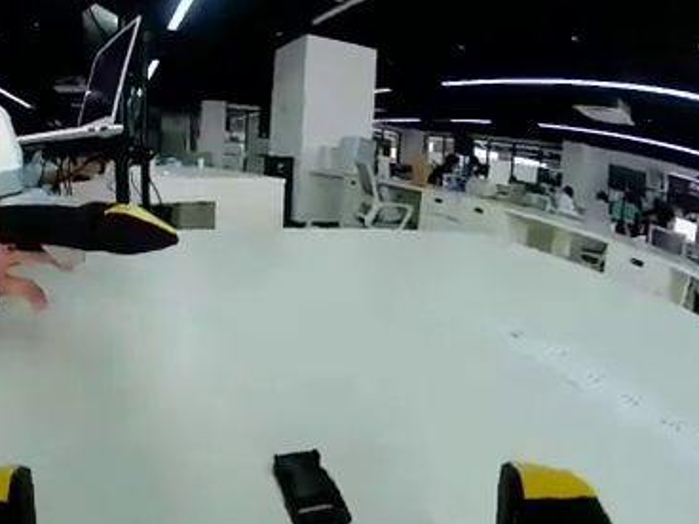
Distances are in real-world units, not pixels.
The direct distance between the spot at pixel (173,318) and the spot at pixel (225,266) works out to 16.4 centimeters.
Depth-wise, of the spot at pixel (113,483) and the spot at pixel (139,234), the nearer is the spot at pixel (113,483).
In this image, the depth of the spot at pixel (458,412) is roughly 22.4 centimeters.
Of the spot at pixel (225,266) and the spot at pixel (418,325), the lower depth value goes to the spot at pixel (418,325).
